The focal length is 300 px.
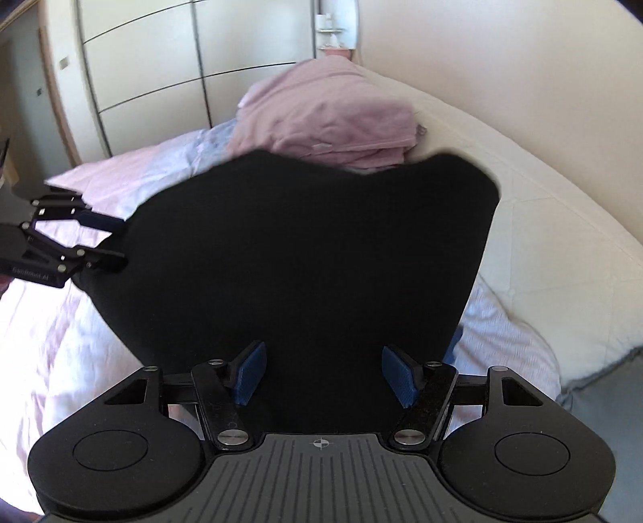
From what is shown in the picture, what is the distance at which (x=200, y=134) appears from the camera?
1079 mm

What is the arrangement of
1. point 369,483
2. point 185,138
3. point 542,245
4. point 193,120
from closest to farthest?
point 369,483, point 542,245, point 185,138, point 193,120

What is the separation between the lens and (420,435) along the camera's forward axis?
0.059m

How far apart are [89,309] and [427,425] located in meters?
0.664

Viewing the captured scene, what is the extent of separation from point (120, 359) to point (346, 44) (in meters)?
1.603

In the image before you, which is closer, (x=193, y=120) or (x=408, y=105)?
(x=408, y=105)

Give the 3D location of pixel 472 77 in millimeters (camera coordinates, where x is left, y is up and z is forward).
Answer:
(-370, 512, 566)

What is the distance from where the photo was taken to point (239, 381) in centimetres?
9.0

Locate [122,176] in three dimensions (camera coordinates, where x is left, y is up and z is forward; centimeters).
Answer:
(79.6, 40.4, 92.5)

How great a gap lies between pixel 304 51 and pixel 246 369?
209.7 centimetres

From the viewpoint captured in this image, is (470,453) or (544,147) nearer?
(470,453)

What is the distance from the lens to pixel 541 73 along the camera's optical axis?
1.220 feet

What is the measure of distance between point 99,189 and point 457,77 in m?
1.280

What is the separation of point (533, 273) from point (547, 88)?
38.7 centimetres

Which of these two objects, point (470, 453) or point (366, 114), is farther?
point (366, 114)

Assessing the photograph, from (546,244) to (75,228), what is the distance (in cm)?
121.5

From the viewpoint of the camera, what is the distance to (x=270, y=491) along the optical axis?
42 millimetres

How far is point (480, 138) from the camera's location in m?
0.492

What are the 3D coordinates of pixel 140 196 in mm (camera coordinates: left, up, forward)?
(594, 268, 803)

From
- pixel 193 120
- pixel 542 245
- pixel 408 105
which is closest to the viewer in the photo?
pixel 542 245

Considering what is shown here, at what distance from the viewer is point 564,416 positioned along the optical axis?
53 millimetres

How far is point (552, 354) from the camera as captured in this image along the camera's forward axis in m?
0.346

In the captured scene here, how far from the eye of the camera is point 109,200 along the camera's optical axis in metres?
0.807
